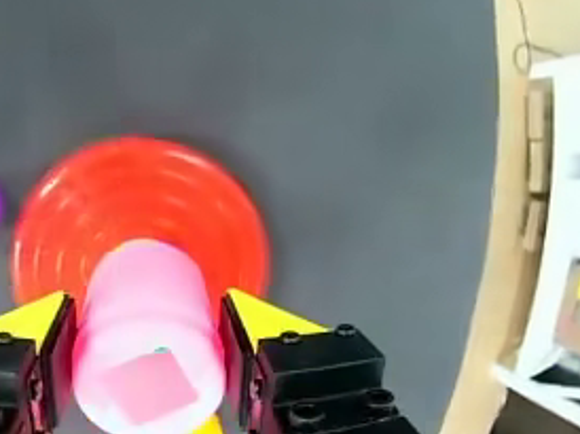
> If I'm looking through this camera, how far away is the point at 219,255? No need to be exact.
29cm
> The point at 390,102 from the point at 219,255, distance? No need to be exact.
18cm
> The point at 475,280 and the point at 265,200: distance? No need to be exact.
23cm
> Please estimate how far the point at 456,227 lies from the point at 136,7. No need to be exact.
32cm
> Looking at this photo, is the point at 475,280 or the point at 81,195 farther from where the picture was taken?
the point at 475,280
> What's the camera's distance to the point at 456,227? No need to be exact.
38cm
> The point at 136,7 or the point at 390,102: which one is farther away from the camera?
the point at 390,102
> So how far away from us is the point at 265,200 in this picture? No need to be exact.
32cm
